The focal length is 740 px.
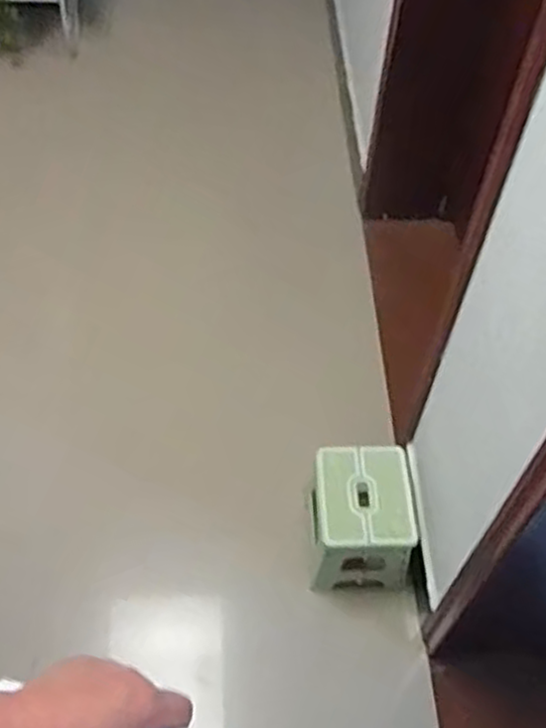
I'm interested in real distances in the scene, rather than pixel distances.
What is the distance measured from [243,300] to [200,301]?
0.147m

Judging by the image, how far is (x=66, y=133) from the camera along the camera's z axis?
2584 millimetres

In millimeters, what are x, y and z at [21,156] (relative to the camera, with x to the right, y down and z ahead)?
(-828, -668, 2561)

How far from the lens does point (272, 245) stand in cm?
224.8

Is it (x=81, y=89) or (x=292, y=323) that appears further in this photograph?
(x=81, y=89)

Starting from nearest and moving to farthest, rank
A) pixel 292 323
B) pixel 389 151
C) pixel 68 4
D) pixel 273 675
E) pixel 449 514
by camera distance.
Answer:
pixel 449 514
pixel 273 675
pixel 389 151
pixel 292 323
pixel 68 4

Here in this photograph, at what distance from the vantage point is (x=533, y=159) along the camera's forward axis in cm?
99.0

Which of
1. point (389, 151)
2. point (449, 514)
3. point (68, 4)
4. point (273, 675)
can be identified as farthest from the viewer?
point (68, 4)

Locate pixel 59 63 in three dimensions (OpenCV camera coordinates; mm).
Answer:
(-704, -972, 2608)

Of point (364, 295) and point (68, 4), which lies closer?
point (364, 295)

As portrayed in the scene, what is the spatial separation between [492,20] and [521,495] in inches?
46.08

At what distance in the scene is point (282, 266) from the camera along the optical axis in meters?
2.230

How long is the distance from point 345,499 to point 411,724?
1.522ft

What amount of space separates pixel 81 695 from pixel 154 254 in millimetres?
2165

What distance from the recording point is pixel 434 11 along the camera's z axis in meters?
1.742

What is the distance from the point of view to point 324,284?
2.179 m

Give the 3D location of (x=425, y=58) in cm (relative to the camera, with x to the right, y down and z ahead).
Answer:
(34.7, -68.3, 180.6)

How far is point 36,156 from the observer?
2577 mm

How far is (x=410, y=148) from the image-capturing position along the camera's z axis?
1.934m

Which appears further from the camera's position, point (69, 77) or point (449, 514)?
point (69, 77)

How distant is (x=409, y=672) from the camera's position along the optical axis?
1.425m

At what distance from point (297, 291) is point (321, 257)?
0.380 feet

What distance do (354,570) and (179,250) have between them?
1.381 m
